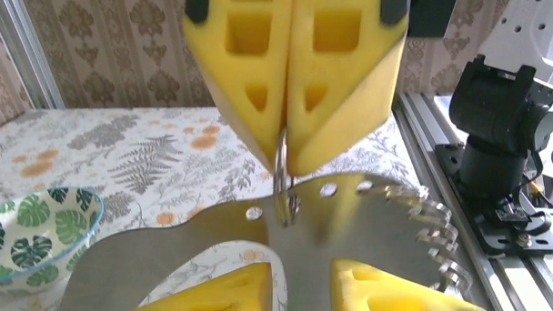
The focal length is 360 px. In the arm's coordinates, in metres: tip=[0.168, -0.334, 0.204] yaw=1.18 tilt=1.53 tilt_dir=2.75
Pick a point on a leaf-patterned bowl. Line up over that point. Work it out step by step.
Leaf-patterned bowl: pixel (47, 225)
Spot straight below the gripper: (300, 277)
Error right in the image ≈ -0.271 m
Error up in the image ≈ 0.217 m
Image right, in the arm's axes = (cos(yaw), sin(yaw)) = (cos(1.18), sin(1.18)) = (0.381, 0.925)
Image up, in the arm's axes = (-sin(yaw), cos(yaw)) = (-0.925, 0.381)
Move = error right · image right + error up · image up = -0.271 · (0.381, 0.925) + 0.217 · (-0.925, 0.381) = (-0.304, -0.168) m
Goal = tip + move = (0.168, -0.334) + (-0.304, -0.168) = (-0.136, -0.502) m
Distance to move = √((-0.304)² + (-0.168)²) = 0.347 m
Lined up to begin with (within 0.02 m)? 0.347 ≥ 0.02, so no
